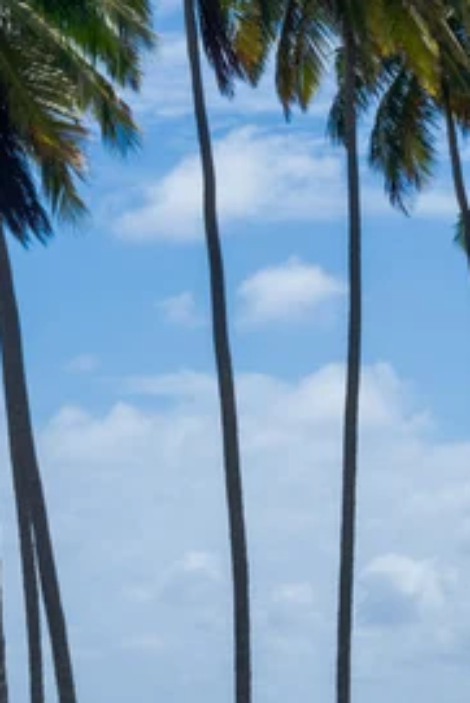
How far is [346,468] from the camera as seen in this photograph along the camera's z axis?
28510 mm

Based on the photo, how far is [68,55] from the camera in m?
21.1

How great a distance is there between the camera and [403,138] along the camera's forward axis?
32.0 metres

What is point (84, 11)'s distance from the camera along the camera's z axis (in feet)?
72.9

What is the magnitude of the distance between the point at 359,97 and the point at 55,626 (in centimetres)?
1157

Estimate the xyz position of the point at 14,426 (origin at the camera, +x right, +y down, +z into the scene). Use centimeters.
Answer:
(-284, 97, 2409)

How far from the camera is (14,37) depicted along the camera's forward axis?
20.7 metres

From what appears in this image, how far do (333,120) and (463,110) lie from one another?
312 cm

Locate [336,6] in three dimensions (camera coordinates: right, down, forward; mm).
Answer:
(1522, -5169, 28015)

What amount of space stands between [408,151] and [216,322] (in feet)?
25.1

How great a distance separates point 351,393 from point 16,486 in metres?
6.06

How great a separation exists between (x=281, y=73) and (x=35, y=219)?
29.5 feet

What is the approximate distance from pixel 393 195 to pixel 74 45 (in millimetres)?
9587

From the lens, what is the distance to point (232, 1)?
2780cm

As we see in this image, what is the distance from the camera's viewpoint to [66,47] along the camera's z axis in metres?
21.0

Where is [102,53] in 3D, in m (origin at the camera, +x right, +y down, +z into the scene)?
(-1.59, -3.60, 22.71)

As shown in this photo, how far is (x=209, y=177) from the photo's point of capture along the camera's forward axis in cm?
2652

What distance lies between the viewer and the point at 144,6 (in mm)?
25489
